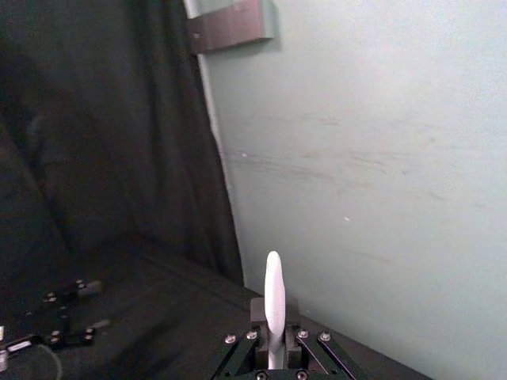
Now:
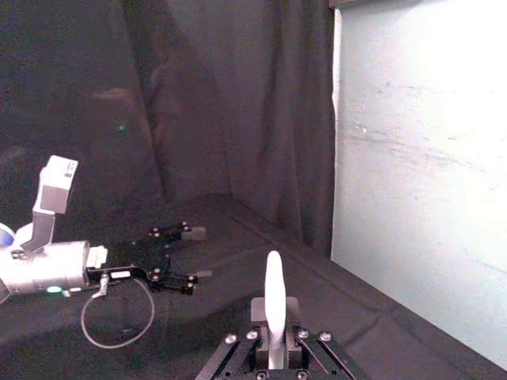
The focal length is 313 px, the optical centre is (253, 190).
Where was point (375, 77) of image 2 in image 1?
[242, 110]
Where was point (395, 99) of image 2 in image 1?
[261, 127]
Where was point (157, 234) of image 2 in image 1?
[52, 299]
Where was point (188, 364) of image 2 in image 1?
out of view
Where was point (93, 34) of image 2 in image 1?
out of view
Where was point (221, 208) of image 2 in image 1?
[127, 247]
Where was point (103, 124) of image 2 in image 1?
out of view
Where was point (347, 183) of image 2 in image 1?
[241, 200]
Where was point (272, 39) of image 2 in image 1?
[147, 86]
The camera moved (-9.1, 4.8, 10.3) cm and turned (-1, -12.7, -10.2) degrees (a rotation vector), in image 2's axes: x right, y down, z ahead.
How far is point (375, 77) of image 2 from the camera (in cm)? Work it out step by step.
In image 1: (242, 110)
Lens distortion: small
With the camera's turn undone = (242, 110) rotated by (1, 12.7, 10.2) degrees = (327, 108)
Shift in x = 327 - 375 = -48 px
Pixels from centre = 327 - 253 = 74 px
Depth = (focal length * move right - pixels from centre * move ahead) / shift = (313 * (-9.1) - 74 * 10.3) / (-48) = (-2848.3 - 762.2) / (-48) = -3610.5 / (-48) = 75.2 cm
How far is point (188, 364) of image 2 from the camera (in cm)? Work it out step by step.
In image 1: out of view, so can't triangulate
Depth by eye: about 39.0 cm
